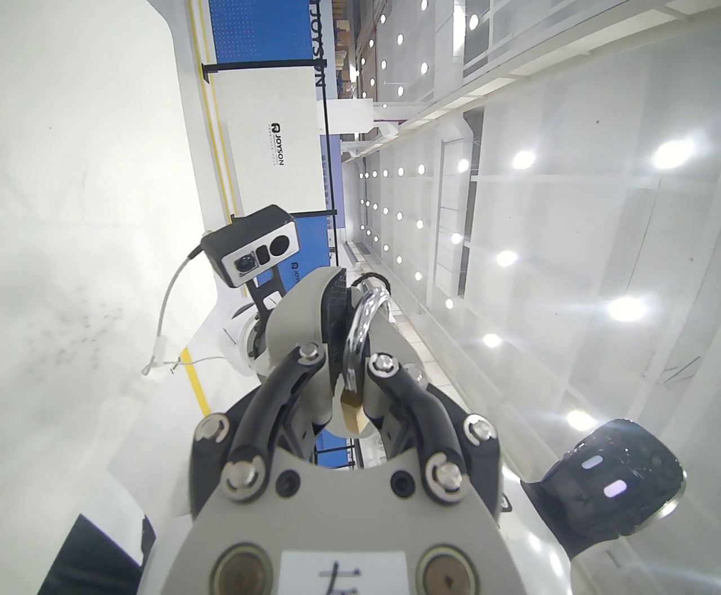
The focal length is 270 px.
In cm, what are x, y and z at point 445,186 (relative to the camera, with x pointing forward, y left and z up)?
(766.6, -273.5, 318.4)

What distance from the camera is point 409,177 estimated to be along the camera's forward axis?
360.71 inches

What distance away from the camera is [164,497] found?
1435 millimetres

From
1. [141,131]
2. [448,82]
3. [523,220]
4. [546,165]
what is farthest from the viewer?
[448,82]

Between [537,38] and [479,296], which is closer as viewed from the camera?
[537,38]

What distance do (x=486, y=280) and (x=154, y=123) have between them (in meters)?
7.43

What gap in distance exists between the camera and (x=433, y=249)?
8.48 m

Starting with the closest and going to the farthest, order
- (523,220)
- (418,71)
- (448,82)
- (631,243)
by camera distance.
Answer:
(631,243)
(523,220)
(448,82)
(418,71)

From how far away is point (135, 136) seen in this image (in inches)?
14.87

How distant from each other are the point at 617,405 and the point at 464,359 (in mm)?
3755

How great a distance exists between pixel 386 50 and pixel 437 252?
22.457 ft

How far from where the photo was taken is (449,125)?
23.120 ft

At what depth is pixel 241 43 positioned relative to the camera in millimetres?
2346

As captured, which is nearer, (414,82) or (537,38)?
(537,38)

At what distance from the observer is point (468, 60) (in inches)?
233.42

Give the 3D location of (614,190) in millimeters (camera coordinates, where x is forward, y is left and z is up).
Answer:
(3982, -4205, 1696)

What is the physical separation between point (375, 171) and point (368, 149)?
793 millimetres

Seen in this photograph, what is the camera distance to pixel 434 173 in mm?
7985

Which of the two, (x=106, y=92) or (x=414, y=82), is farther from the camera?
(x=414, y=82)

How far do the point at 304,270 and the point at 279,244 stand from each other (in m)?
3.17

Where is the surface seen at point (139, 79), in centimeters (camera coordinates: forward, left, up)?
(38.1, 32.5, 33.6)

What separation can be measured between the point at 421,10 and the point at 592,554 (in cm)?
1298.7

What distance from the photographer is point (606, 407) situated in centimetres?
455.5
